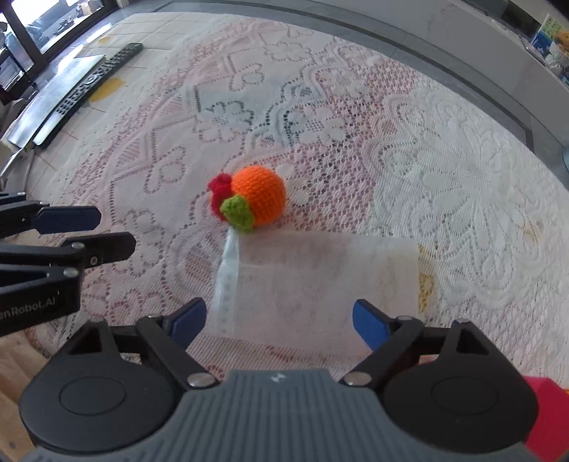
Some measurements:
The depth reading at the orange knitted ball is 7 in.
